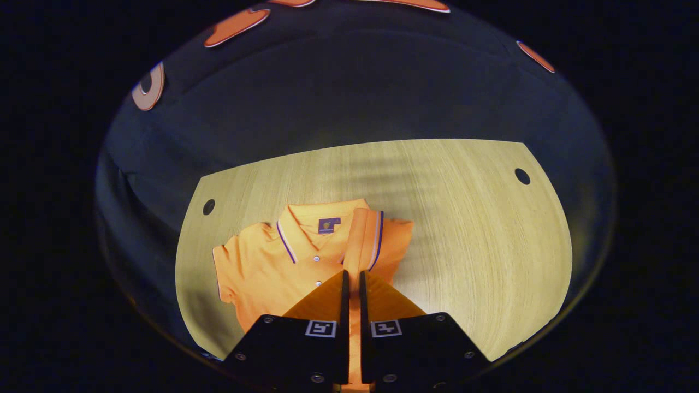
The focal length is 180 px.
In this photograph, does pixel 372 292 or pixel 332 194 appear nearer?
pixel 372 292

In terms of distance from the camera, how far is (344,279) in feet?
0.42

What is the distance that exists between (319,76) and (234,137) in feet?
0.83

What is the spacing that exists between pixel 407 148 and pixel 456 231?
241 millimetres

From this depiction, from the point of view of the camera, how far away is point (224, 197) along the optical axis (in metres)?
0.39

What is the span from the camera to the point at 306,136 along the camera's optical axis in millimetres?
361

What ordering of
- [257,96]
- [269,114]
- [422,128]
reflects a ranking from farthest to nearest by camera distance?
[422,128]
[269,114]
[257,96]

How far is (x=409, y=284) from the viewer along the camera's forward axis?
0.23 meters

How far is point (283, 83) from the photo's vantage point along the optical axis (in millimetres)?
213

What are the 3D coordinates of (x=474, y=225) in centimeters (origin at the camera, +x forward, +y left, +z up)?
(26.0, -22.6, -5.0)

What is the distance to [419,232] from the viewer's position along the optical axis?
0.28 m

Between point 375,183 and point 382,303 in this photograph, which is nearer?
point 382,303

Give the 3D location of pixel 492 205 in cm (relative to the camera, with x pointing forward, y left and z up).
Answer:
(26.9, -28.7, -1.1)

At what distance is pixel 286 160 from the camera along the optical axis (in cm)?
41.8

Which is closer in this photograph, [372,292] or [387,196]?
[372,292]

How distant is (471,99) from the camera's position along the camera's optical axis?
8.98 inches

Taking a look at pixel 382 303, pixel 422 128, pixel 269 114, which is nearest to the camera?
pixel 382 303

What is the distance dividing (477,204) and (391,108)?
0.27m

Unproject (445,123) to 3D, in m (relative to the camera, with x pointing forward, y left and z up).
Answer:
(0.311, -0.212, 0.196)

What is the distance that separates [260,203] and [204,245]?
8.55 inches

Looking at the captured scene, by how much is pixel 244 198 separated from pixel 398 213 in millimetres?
359

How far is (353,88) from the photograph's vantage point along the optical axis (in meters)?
0.24

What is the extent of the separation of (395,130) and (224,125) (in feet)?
1.25
